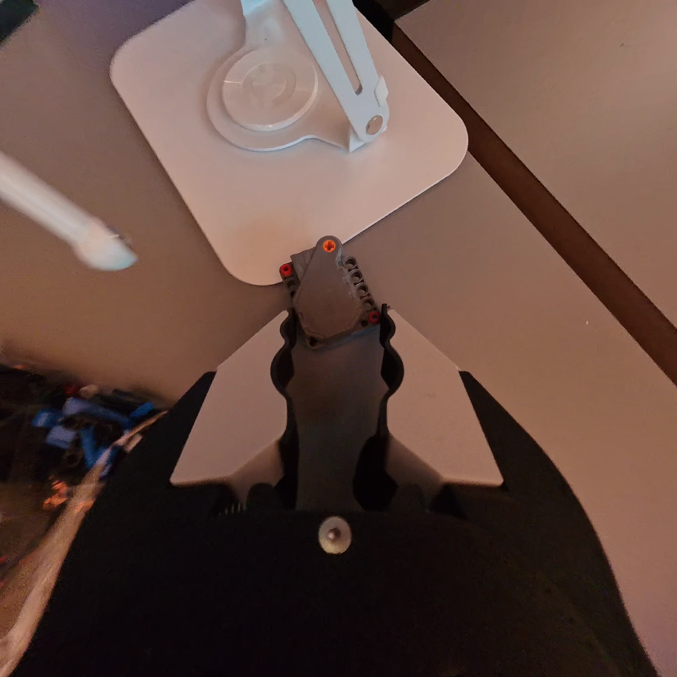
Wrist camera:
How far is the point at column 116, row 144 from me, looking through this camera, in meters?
The point at column 116, row 144 sits 0.198m from the camera.
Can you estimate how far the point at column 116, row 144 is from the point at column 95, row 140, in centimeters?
distance from the point at column 95, row 140 to the point at column 116, row 144 is roughly 1.8cm
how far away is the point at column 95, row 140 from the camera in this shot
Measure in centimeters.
The z-distance from the camera to the point at column 95, row 140 is 20.0cm.
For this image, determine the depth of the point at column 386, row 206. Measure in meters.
From where the picture was taken, the point at column 386, row 206 is about 0.168m away.
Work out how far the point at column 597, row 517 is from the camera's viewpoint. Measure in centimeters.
In this image, the depth of the point at column 597, row 517 is roughly 13.2cm.
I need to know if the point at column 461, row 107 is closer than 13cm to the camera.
no
